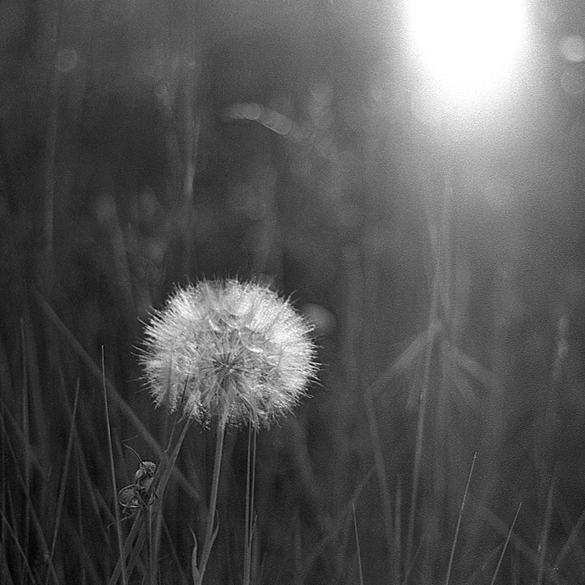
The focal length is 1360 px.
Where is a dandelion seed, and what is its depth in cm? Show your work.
Location: (229, 354)
Opposite edges: (144, 345), (315, 362)
Span in pixels = √((315 - 144)² + (362 - 345)²) = 172 px
True span ≈ 4.8 cm
Distance from the camera = focal length × true span / span in pixels = 1360 × 4.8 / 172 = 38.0 cm
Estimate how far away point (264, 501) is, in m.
0.483
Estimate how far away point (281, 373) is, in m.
0.382
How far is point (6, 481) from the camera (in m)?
0.443
